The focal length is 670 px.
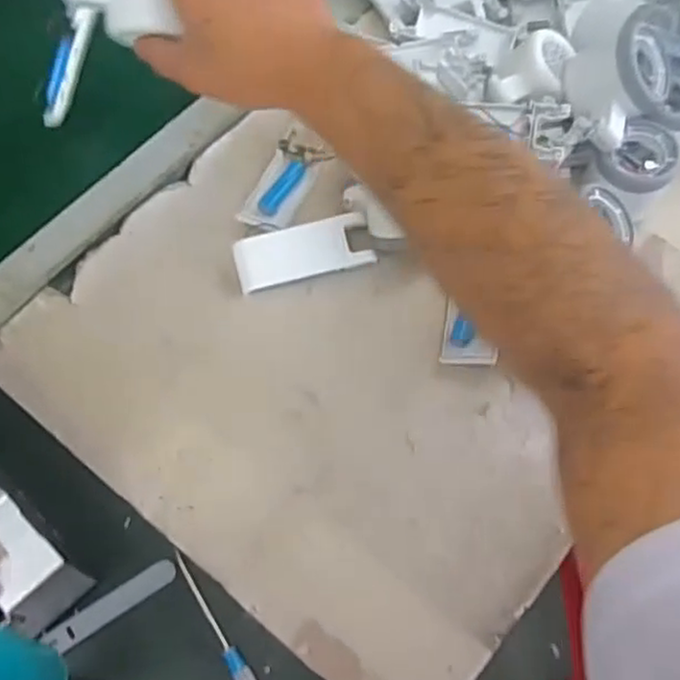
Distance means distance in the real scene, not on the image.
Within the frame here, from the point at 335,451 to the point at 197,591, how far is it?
13.0 centimetres

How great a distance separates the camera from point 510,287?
31.3 centimetres

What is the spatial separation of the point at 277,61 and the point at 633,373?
0.273 m

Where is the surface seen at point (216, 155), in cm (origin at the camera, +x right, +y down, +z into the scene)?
(-10.1, -14.5, 56.2)

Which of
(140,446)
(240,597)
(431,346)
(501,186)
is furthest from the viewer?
(431,346)

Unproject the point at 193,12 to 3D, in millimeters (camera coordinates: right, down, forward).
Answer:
(-91, -195, 436)

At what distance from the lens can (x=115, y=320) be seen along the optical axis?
49.1 centimetres

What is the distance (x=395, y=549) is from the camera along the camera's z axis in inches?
16.85

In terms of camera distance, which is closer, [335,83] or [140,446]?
[335,83]

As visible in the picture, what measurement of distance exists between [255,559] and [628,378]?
0.835 feet

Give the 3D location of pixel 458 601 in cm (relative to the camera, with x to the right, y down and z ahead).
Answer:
(7.6, 17.0, 41.8)

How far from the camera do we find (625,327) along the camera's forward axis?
0.277 m

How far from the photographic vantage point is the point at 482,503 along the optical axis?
0.445 metres

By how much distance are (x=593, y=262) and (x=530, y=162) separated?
0.069m

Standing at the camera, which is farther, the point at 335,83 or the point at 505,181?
the point at 335,83

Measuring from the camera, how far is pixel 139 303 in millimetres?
498

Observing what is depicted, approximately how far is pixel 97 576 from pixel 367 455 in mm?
193

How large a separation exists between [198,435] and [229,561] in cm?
9.2

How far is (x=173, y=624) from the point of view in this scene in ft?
1.293

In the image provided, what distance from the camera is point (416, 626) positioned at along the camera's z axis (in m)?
0.410

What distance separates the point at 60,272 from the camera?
498 millimetres

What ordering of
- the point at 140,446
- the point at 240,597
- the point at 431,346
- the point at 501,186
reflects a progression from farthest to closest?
the point at 431,346, the point at 140,446, the point at 240,597, the point at 501,186

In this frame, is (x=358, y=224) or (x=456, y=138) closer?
(x=456, y=138)
